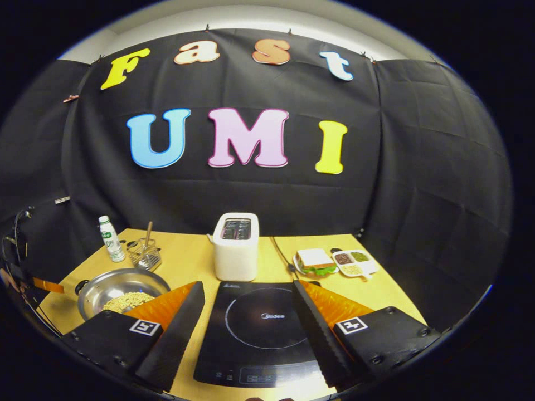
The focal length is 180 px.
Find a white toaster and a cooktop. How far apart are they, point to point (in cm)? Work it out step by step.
White toaster: at (236, 245), depth: about 45.0 cm
Cooktop: at (257, 328), depth: about 28.6 cm
Difference in the image plane: about 18.1 cm
Depth difference = 45.0 - 28.6 = 16.4 cm
Total distance = sqrt(difference in the image plane^2 + depth difference^2) = sqrt(18.1^2 + 16.4^2) = 24.4 cm
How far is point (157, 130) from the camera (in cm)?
73.0
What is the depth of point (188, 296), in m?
0.11
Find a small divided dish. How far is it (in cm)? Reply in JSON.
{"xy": [354, 262], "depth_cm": 51.9}
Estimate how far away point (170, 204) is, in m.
0.85
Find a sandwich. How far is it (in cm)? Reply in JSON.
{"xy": [314, 260], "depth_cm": 52.3}
